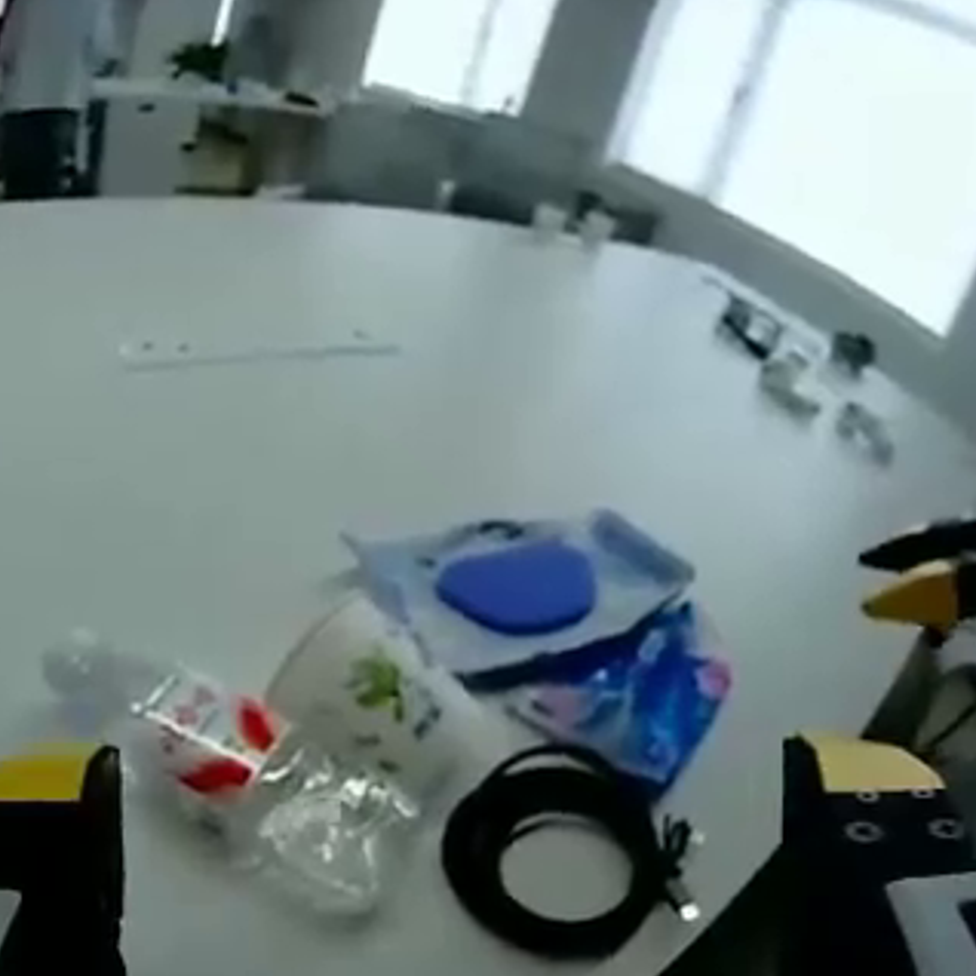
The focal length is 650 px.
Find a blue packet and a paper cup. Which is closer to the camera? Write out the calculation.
Blue packet: at (633, 698), depth ≈ 32.0 cm
Paper cup: at (354, 685), depth ≈ 26.6 cm
Depths: 26.6 < 32.0
Closer to the camera: paper cup
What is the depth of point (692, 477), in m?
0.634
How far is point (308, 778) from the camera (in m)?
0.231
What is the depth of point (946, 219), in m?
1.608
